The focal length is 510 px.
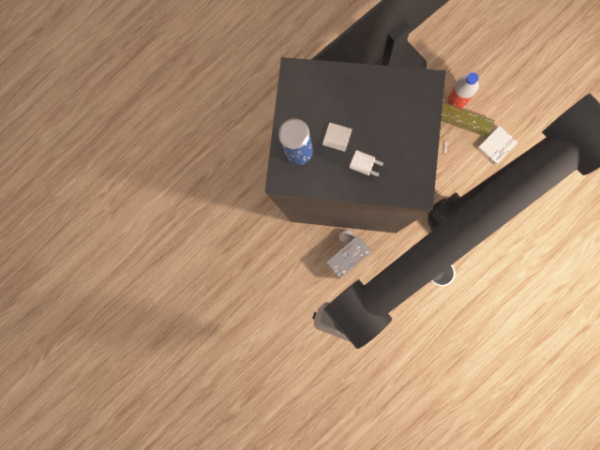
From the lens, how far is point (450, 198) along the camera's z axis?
1.38 metres

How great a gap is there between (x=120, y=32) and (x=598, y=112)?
1.42 metres

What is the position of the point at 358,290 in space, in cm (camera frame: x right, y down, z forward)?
(11.2, 12.5, 97.2)

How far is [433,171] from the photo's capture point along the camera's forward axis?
974 mm

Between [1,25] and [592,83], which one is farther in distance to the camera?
[1,25]

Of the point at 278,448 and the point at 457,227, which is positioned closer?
the point at 457,227

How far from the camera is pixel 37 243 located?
5.226ft

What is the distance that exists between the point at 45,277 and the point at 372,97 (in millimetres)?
1178

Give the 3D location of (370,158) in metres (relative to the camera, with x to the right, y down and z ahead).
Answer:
(0.134, -0.125, 0.961)

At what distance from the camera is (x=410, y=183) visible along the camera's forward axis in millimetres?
975

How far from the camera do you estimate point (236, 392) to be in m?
1.51

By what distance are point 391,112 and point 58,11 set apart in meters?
1.27

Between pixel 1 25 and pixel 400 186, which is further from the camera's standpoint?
pixel 1 25

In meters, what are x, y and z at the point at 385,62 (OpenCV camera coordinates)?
(0.243, -0.461, 1.438)

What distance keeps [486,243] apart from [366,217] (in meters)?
0.51

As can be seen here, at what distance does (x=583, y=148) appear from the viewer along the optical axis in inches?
32.23

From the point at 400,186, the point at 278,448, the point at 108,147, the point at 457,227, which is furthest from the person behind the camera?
the point at 108,147

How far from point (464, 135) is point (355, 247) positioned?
48.4 centimetres

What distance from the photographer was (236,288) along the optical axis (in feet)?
5.04

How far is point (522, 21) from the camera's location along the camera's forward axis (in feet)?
5.09

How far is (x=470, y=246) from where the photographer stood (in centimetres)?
90.1

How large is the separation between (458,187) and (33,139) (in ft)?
4.41

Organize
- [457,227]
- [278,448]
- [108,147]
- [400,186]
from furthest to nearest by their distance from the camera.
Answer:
1. [108,147]
2. [278,448]
3. [400,186]
4. [457,227]
